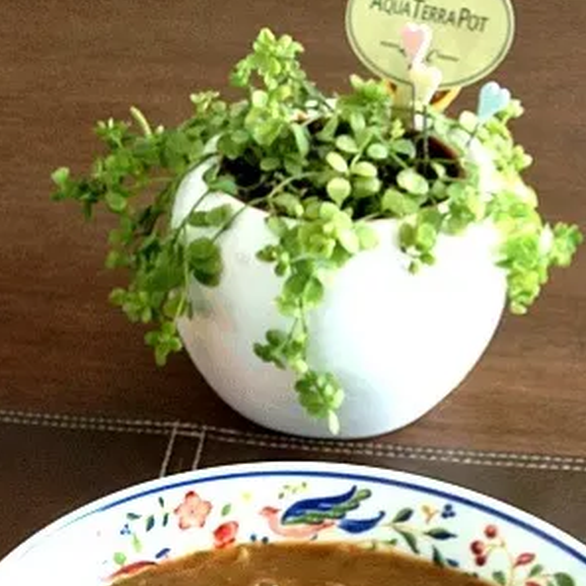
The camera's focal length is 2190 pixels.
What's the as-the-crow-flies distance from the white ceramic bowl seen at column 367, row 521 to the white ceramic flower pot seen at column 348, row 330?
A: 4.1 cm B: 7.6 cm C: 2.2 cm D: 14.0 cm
B

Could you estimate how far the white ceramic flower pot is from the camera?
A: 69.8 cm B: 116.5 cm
A

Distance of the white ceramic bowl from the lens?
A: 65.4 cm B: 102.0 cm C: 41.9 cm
A

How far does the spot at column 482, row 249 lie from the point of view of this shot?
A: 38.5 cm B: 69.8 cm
B

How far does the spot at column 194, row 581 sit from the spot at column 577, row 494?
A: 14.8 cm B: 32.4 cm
A

